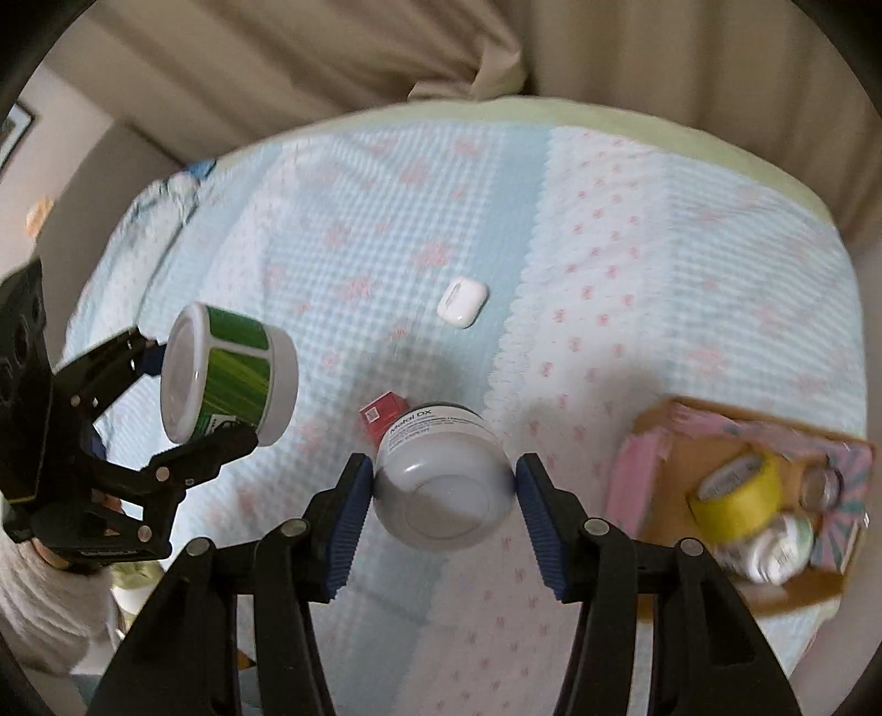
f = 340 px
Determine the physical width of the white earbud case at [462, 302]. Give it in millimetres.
Probably around 46mm.

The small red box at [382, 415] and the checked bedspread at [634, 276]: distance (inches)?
Somewhere around 12.4in.

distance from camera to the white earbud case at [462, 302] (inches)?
I'd say 14.2in.

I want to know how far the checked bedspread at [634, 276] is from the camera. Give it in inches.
Its depth is about 12.8in.

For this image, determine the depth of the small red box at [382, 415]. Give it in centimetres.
Approximately 33.4cm.

